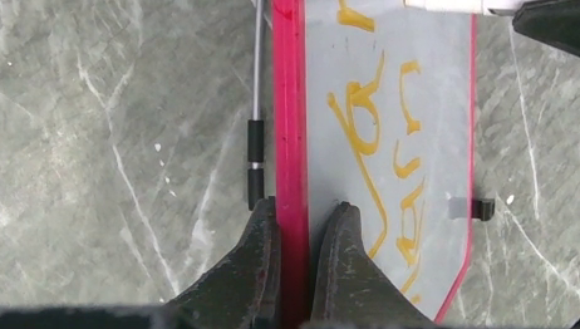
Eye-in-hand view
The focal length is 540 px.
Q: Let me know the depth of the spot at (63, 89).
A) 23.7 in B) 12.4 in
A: B)
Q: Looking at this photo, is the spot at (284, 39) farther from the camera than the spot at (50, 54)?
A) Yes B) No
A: B)
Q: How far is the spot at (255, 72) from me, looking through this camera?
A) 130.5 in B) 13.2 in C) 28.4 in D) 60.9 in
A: B)
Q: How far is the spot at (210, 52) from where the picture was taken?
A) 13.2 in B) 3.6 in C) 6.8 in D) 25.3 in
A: A)
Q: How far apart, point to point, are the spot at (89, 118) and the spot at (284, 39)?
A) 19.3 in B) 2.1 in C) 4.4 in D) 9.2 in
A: D)
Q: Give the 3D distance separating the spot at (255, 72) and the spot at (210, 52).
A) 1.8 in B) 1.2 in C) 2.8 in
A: B)
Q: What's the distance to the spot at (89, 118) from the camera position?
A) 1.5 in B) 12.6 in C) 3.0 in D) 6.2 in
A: B)
